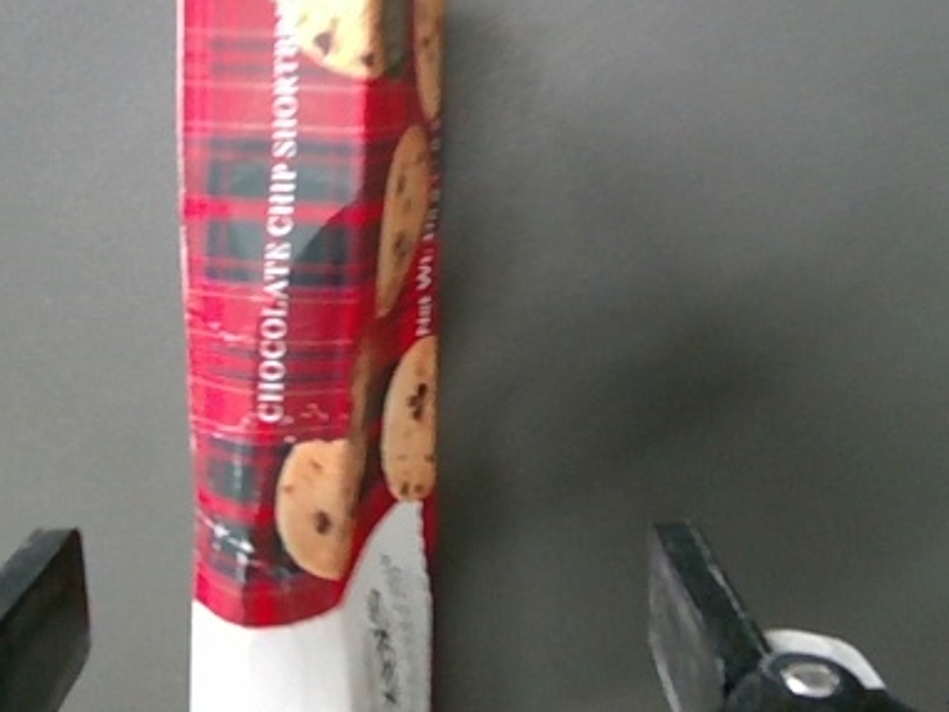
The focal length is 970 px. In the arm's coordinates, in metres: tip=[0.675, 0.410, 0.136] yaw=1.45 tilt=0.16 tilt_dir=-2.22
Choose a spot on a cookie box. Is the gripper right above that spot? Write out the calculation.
Cookie box: at (310, 8)
Spot straight below the gripper: (451, 352)
Error right in the image ≈ -0.018 m
Error up in the image ≈ 0.093 m
Image right, in the arm's axes = (cos(yaw), sin(yaw)) = (cos(1.45), sin(1.45)) = (0.121, 0.993)
Image up, in the arm's axes = (-sin(yaw), cos(yaw)) = (-0.993, 0.121)
Move = error right · image right + error up · image up = -0.018 · (0.121, 0.993) + 0.093 · (-0.993, 0.121) = (-0.095, -0.007) m
Goal = tip + move = (0.675, 0.410) + (-0.095, -0.007) = (0.580, 0.403) m
Length of the move = √((-0.095)² + (-0.007)²) = 0.095 m
Lined up (within 0.02 m)? 0.095 ≥ 0.02, so no
